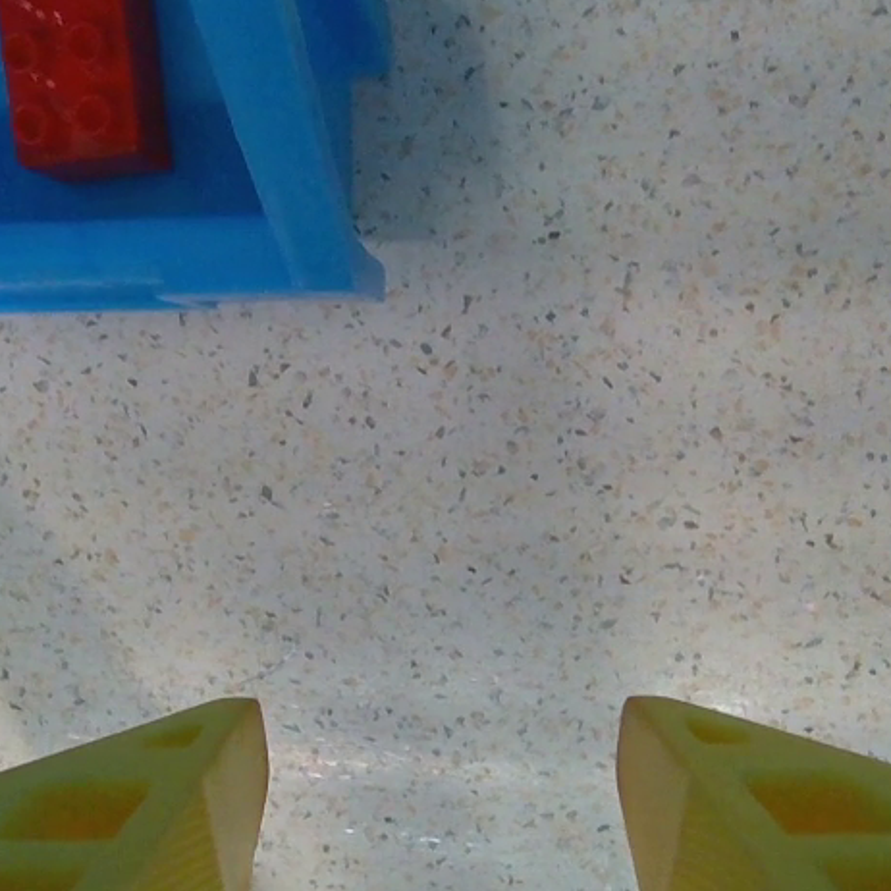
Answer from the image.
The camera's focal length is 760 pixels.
In the frame, is the red lego @ (81, 56) right or left of the jaws? Answer in JSON.
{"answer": "left"}
Down or up — which way should the gripper shift in the frame to approach the red lego @ (81, 56)? Answer in JSON.
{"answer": "up"}
